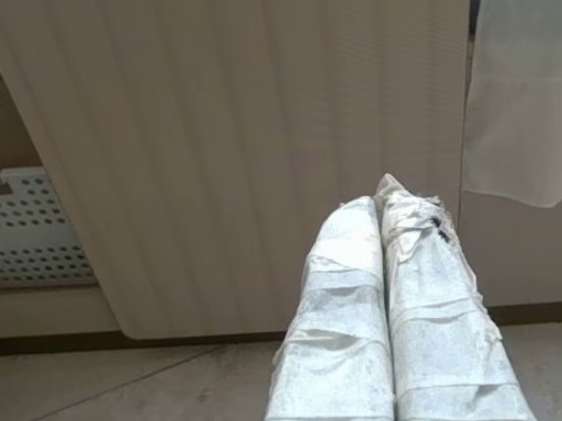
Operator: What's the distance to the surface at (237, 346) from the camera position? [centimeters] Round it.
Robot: I'd say 91 centimeters.
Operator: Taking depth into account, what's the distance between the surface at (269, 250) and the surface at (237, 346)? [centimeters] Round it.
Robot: I'd say 20 centimeters.
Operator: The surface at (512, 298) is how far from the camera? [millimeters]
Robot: Roughly 837 millimeters from the viewpoint.
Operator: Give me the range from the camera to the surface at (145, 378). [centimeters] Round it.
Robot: Its depth is about 90 centimeters.
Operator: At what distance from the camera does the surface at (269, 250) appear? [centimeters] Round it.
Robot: It's about 78 centimeters away.
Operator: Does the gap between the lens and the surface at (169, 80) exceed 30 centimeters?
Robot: yes
